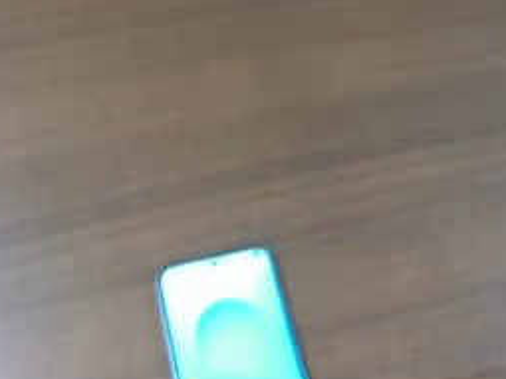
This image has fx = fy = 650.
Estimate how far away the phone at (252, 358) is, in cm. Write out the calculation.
True span ≈ 7.3 cm
Opposite edges: (172, 376), (298, 349)
Apparent span = sqrt((298 - 172)^2 + (376 - 349)^2) = 129 px
Depth = focal length * true span / apparent span = 650 * 7.3 / 129 = 36.8 cm
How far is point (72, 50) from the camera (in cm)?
46.5
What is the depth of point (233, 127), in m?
0.444
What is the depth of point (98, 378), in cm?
35.8
